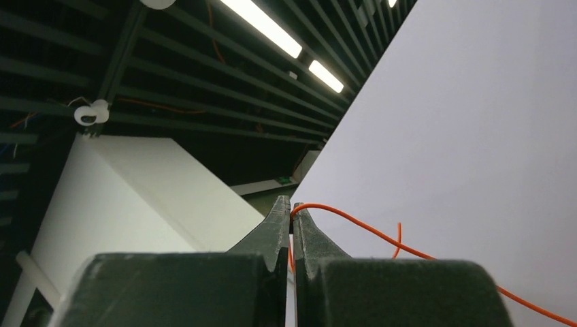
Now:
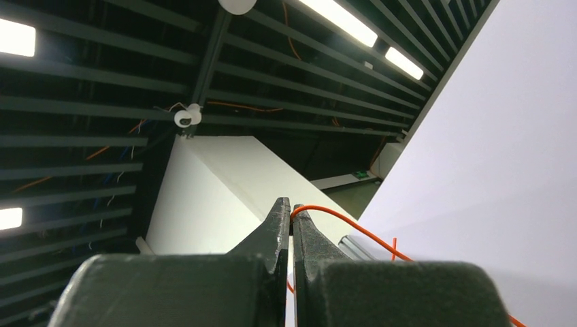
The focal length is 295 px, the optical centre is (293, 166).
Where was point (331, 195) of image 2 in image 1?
[251, 201]
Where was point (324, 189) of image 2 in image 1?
[244, 195]
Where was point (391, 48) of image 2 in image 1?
[315, 61]
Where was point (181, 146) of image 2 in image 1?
[83, 145]
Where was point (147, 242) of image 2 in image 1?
[32, 256]
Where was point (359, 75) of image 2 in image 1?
[284, 84]
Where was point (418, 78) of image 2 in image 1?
[339, 91]
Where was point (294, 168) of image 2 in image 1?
[216, 173]
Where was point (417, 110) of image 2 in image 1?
[337, 121]
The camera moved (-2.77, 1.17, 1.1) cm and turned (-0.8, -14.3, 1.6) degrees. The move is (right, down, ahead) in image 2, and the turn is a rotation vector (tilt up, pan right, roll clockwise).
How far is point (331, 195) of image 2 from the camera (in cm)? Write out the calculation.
Same point in image 1: (251, 201)
Lens distortion: small
Corrected for the turn = (251, 201) rotated by (0.8, 14.3, -1.6) degrees = (326, 197)
Disparity in x = 326 - 331 = -5 px, too small to triangulate
Depth ≈ 306.2 cm
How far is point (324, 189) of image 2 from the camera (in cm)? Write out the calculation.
Same point in image 1: (244, 195)
Lens distortion: small
Corrected for the turn = (244, 195) rotated by (0.8, 14.3, -1.6) degrees = (319, 191)
Disparity in x = 319 - 324 = -5 px, too small to triangulate
Depth ≈ 308.4 cm
